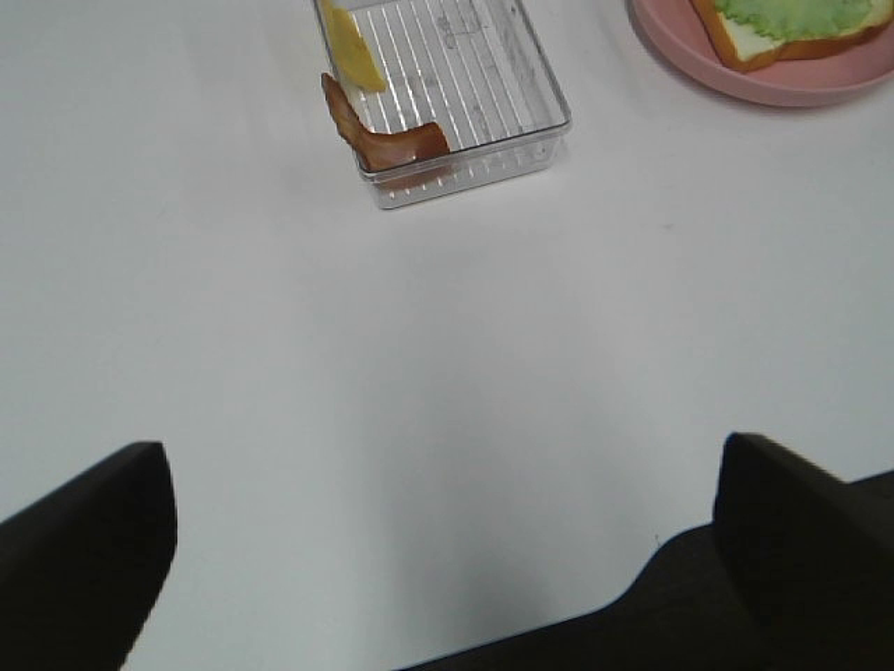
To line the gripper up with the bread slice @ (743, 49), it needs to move 20.3 centimeters right.
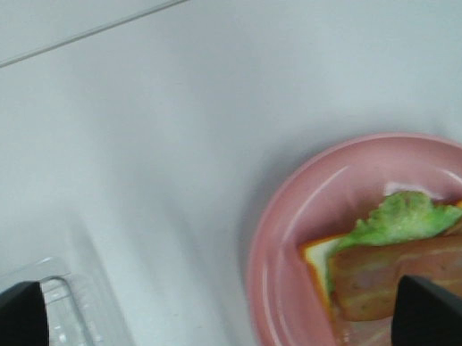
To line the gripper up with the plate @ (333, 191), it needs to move 8.1 centimeters right.
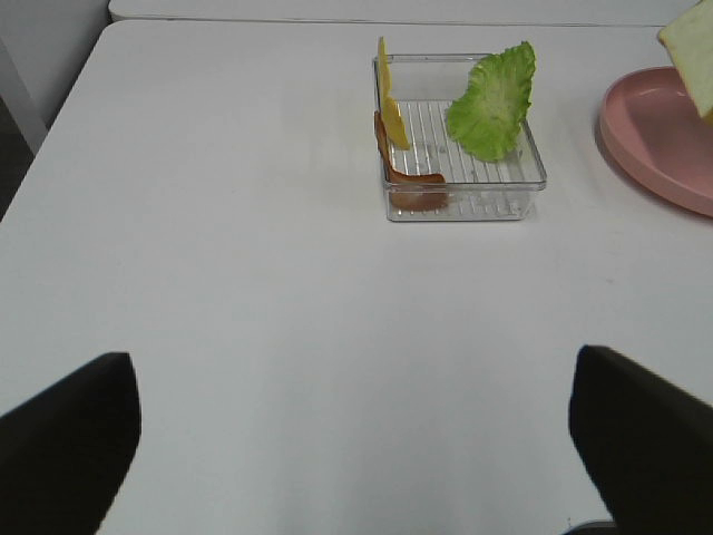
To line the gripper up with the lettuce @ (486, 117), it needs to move 12.9 centimeters right.
